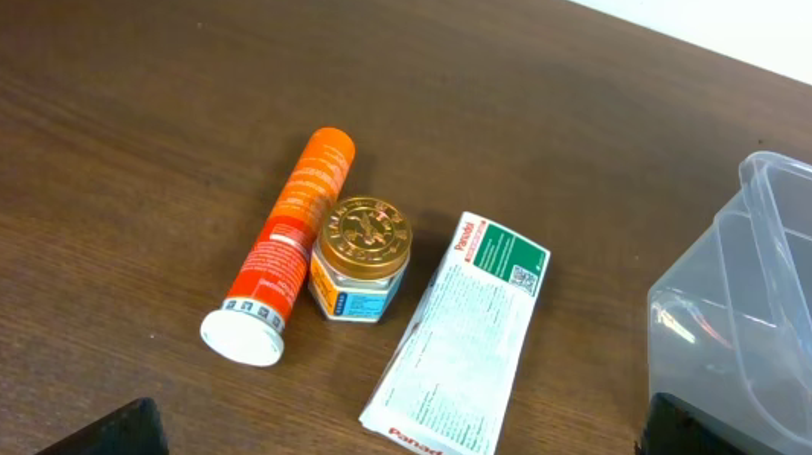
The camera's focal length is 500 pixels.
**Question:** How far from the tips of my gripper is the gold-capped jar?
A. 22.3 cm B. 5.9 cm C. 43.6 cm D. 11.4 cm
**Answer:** D

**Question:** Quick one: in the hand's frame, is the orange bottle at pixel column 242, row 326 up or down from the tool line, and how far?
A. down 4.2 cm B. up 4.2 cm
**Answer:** A

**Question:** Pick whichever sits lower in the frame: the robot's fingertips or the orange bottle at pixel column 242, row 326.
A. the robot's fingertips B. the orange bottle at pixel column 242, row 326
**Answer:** A

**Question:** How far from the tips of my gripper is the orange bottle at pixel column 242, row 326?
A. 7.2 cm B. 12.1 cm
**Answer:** B

